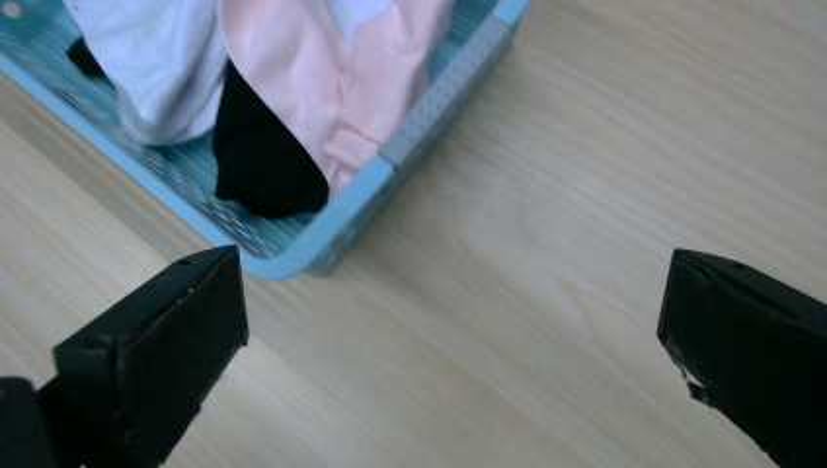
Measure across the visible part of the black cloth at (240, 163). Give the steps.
Physical size ≈ 4.7 cm
Endpoints: (217, 184), (284, 127)
Size in pixels = √((284 − 217)² + (184 − 127)²) = 88 px
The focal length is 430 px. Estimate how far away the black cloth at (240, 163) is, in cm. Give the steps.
Distance = focal length × physical size / size in pixels = 430 × 4.7 / 88 = 23.0 cm
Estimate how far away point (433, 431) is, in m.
0.220
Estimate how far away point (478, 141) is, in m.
0.255
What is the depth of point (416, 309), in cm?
23.4
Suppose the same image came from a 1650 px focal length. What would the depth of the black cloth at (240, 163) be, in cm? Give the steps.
Distance = focal length × physical size / size in pixels = 1650 × 4.7 / 88 = 88.1 cm
